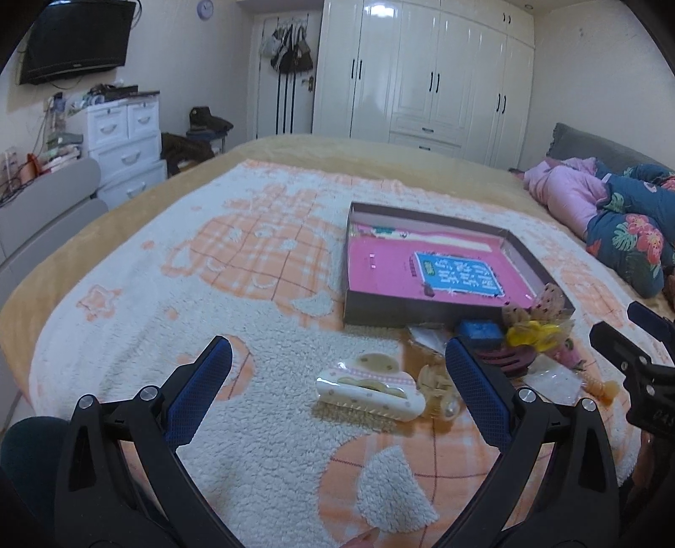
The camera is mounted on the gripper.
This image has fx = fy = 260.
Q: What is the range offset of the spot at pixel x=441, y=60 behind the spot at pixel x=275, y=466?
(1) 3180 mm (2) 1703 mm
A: 2
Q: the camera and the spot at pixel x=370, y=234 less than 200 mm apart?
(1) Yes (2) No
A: 2
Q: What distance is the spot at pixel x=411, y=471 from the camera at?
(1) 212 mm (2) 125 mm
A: 2
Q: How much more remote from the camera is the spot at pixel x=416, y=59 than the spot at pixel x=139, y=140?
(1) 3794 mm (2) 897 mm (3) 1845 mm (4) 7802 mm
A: 2
